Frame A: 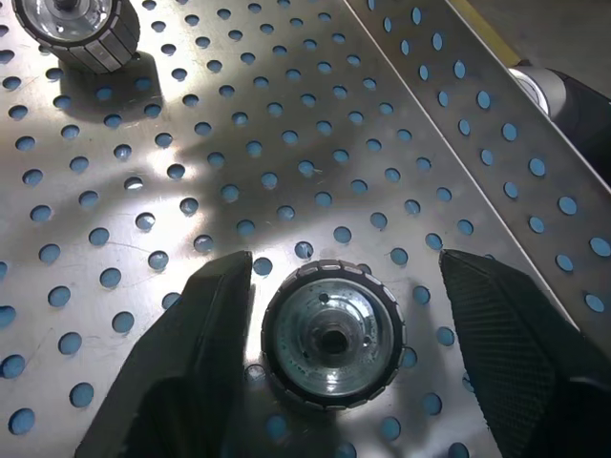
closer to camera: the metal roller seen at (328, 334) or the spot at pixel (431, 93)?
metal roller seen at (328, 334)
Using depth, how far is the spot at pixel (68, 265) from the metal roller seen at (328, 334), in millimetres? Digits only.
81
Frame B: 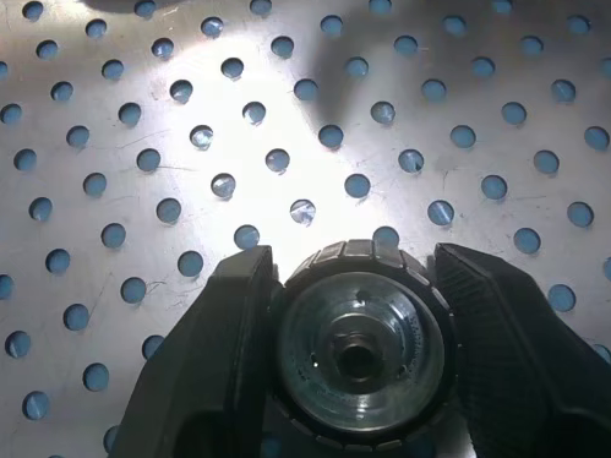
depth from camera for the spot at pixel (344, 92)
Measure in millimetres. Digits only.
122
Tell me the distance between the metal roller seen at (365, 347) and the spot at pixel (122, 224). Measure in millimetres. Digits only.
66
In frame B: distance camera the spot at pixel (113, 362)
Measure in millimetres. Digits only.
109
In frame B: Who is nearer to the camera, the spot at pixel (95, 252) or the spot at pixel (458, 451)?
spot at pixel (458, 451)
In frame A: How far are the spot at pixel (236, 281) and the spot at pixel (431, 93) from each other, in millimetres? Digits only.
110
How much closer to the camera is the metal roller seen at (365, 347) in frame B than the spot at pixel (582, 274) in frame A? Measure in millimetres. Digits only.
27
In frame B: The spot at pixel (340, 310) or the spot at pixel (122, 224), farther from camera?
spot at pixel (122, 224)
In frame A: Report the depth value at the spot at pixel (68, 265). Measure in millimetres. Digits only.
112
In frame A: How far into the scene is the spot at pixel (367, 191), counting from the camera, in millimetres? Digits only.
133
